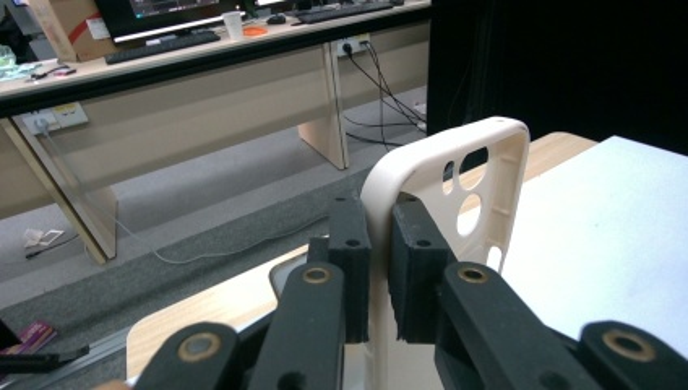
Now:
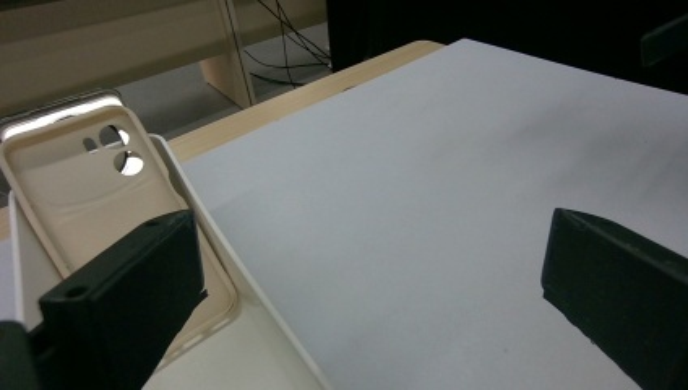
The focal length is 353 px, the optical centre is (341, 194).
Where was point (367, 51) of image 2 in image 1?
[465, 117]
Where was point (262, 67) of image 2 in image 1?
[352, 125]
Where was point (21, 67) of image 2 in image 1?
[164, 130]
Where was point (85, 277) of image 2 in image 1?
on the gripper
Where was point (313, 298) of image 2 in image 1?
out of view
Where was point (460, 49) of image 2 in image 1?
[615, 150]
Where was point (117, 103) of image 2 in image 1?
hidden
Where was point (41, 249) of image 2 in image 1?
out of view
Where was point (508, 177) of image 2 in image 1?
out of view
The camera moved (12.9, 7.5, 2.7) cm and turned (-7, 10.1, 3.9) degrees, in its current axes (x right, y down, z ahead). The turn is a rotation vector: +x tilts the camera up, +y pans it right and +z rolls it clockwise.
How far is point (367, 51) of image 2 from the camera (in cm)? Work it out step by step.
Same point in image 1: (465, 117)
Lens distortion: small
Without the rotation = (465, 117) rotated by (7, -10.1, -3.9) degrees = (395, 69)
Parallax in x = 395 − 367 = 28 px
Pixels from centre = 395 − 341 = 54 px
Depth = (focal length × move right − pixels from centre × move ahead) / parallax = (353 × 12.9 − 54 × 2.7) / 28 = (4553.7 − 145.8) / 28 = 4407.9 / 28 = 157.4 cm
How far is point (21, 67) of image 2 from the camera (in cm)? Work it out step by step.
Same point in image 1: (164, 130)
Lens distortion: small
Without the rotation = (164, 130) rotated by (7, -10.1, -3.9) degrees = (64, 90)
Parallax in x = 64 − 21 = 43 px
Pixels from centre = 64 − 341 = -277 px
Depth = (focal length × move right − pixels from centre × move ahead) / parallax = (353 × 12.9 − (-277) × 2.7) / 43 = (4553.7 − (-747.9)) / 43 = 5301.6 / 43 = 123.3 cm
